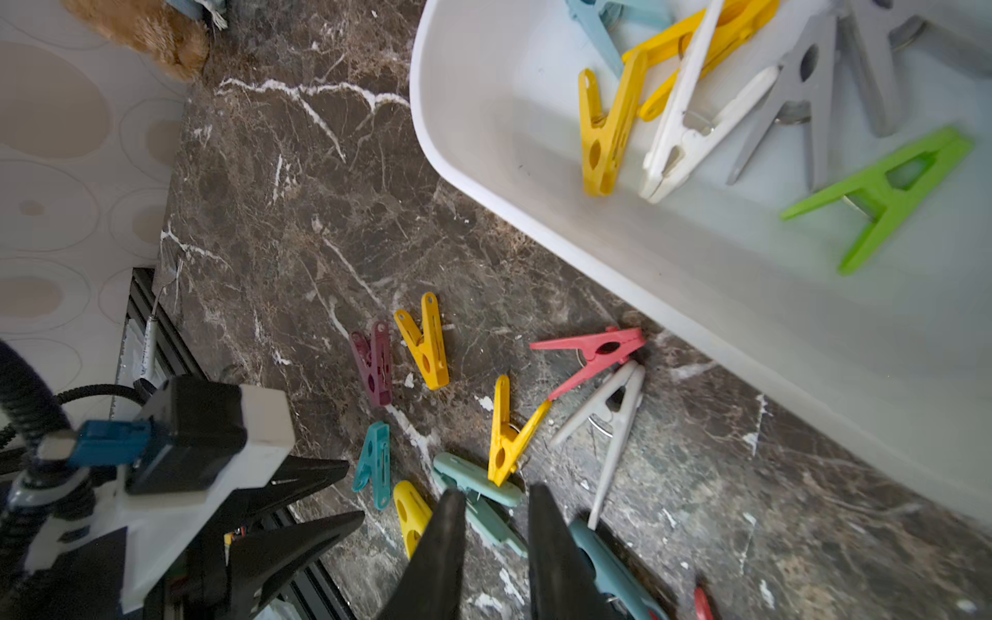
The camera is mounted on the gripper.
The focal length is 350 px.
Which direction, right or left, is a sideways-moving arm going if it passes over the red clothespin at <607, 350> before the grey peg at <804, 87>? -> right
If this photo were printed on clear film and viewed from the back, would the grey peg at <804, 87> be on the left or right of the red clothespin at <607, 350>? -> left
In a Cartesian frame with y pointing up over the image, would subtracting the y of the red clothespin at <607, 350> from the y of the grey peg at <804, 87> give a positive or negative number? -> positive
